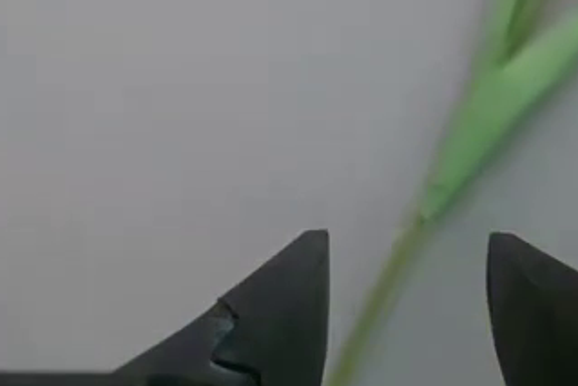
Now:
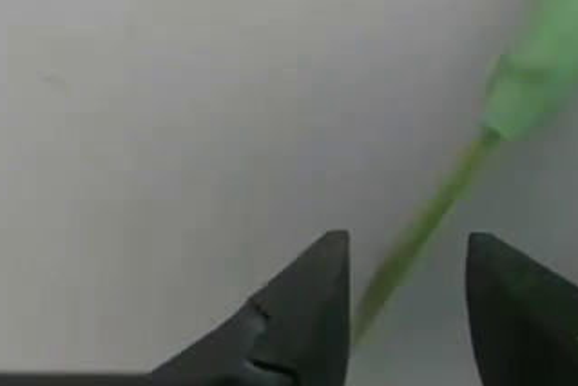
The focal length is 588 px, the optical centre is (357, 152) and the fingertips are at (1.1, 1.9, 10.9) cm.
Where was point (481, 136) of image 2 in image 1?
[414, 222]
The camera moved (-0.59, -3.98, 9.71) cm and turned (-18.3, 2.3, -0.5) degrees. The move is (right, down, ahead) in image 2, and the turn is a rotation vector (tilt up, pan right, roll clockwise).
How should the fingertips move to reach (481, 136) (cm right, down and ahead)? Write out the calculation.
Same point in image 1: (414, 222)
Lens distortion: small
Without the rotation = (414, 222) rotated by (18.3, -2.3, 0.5) degrees = (391, 33)
Shift in y = 33 - 136 = -103 px
Pixels from centre = 33 - 152 = -119 px
Depth = (focal length · move down - pixels from centre · move ahead) / shift = (588 · (-3.98) - (-119) · 9.71) / (-103) = (-2340.24 - (-1155.49)) / (-103) = -1184.75 / (-103) = 11.5 cm
Right of the camera = (x - centre x) · depth / focal length = (481 - 357) · 11.5 / 588 = 2.4 cm
Down from the camera = (y - centre y) · depth / focal length = (136 - 152) · 11.5 / 588 = -0.3 cm
Offset = (right, down, depth) - fingertips = (2.4, -0.3, 11.5) - (1.1, 1.9, 10.9) = (1.3, -2.2, 0.6) cm
Between the fingers? no
